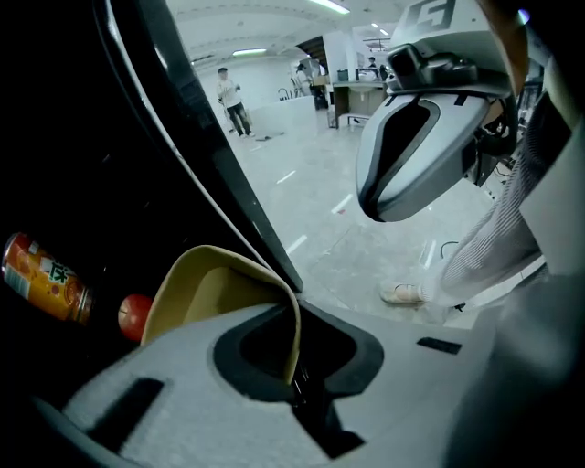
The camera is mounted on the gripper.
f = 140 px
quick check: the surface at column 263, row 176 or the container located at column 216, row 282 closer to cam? The container located at column 216, row 282
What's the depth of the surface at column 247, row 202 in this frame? 19.3 cm
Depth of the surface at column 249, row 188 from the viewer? 19.4 cm
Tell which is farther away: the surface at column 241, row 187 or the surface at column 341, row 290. The surface at column 341, row 290
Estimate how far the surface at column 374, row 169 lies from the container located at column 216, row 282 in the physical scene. 16.2 cm
